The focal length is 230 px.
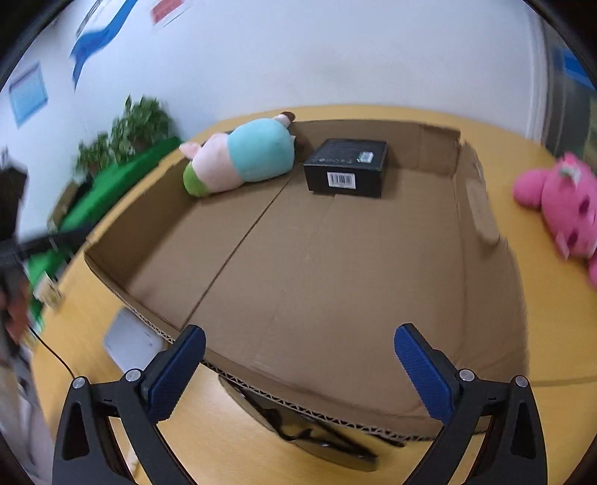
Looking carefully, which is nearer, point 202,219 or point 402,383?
point 402,383

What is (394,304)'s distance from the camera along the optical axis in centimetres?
18.5

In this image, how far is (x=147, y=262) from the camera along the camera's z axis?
0.29m

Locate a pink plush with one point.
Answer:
[563,209]

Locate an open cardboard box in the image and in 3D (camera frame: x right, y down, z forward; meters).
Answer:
(481,209), at (0.155, -0.042, 0.146)

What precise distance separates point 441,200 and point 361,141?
14.7cm

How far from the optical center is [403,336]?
0.10m

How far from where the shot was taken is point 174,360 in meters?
0.07

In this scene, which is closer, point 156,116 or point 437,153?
point 437,153

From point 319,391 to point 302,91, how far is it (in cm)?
89.5

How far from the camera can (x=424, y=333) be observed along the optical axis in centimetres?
16.1

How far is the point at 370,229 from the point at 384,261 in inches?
1.86

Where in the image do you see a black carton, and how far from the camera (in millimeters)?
[347, 168], 259 millimeters

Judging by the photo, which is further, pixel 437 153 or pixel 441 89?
pixel 441 89

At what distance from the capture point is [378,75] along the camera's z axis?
0.54 metres

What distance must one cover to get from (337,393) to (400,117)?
681 mm

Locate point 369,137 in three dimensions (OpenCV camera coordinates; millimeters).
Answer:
(109, -187, 308)

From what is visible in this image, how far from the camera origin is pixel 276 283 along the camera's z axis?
225 millimetres

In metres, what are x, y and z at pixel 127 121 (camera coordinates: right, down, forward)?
(-0.905, -0.728, 0.788)

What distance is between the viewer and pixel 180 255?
0.935 feet
